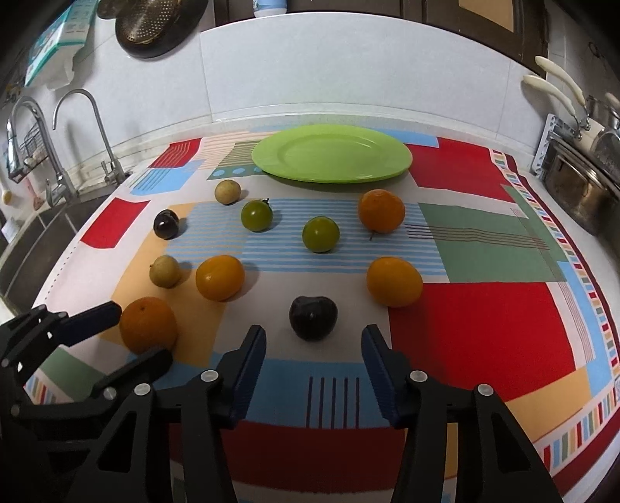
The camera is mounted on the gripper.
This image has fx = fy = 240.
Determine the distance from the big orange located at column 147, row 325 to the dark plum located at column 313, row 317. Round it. 10 cm.
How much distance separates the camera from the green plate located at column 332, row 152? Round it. 31 cm.
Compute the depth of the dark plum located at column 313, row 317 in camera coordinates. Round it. 13 cm.
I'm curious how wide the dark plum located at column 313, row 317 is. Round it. 3 cm.
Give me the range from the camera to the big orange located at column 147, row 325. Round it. 11 cm.
